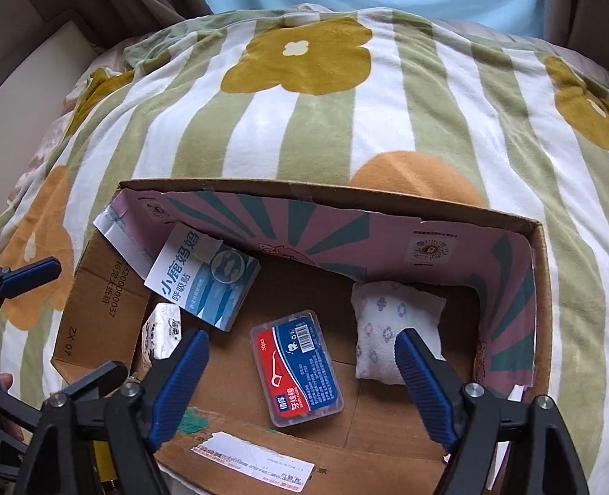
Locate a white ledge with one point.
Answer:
(6, 118)

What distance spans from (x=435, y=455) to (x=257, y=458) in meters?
0.13

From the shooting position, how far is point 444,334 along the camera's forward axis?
182 mm

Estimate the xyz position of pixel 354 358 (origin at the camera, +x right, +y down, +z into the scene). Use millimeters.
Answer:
(38, 83, 194)

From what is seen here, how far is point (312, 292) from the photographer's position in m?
0.22

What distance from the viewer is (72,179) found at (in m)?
0.31

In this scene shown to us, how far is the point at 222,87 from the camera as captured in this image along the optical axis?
1.243 ft

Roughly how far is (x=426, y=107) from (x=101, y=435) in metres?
0.39

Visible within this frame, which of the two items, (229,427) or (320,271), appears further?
(320,271)

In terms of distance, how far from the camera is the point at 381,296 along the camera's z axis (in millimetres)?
172

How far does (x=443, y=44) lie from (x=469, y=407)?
1.741 feet

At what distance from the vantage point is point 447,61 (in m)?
0.33

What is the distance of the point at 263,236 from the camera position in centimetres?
21.0

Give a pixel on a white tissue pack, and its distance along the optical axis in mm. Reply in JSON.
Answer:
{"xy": [162, 333], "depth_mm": 180}

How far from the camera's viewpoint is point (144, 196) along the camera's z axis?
210mm

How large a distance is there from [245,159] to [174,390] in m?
0.26

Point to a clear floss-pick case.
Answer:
(297, 373)

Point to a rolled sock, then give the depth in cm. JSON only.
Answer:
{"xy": [395, 323], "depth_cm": 16.0}

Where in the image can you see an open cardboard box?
[539,294]

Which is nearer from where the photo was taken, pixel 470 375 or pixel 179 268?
pixel 470 375

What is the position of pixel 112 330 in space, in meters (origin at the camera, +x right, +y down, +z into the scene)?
(-0.175, 0.074, 0.201)

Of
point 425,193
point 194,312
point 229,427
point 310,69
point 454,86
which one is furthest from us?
point 310,69
